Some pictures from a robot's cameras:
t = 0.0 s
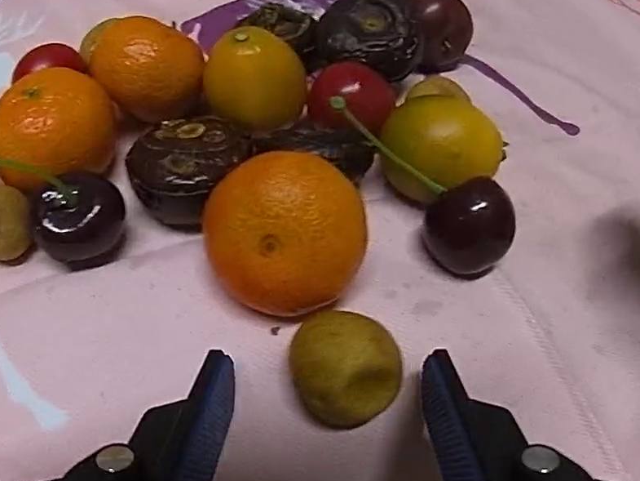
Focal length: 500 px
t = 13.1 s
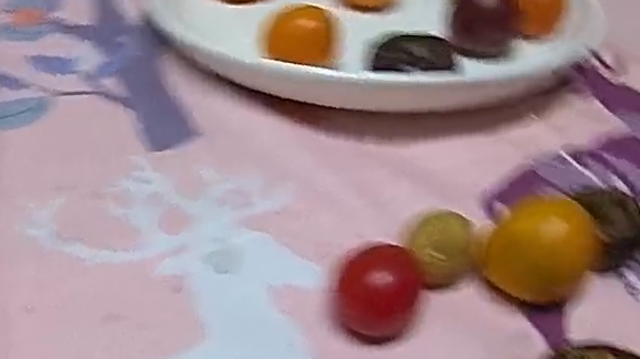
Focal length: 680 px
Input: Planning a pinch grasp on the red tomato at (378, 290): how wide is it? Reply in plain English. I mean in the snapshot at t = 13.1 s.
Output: The physical width of the red tomato at (378, 290) comes out to 2.8 centimetres.
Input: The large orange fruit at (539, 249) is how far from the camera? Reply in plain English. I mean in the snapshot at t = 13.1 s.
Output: The large orange fruit at (539, 249) has a depth from the camera of 22.2 centimetres.
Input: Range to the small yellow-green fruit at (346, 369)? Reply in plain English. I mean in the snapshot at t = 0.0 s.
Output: Along the camera's viewing axis, the small yellow-green fruit at (346, 369) is 11.2 centimetres out.
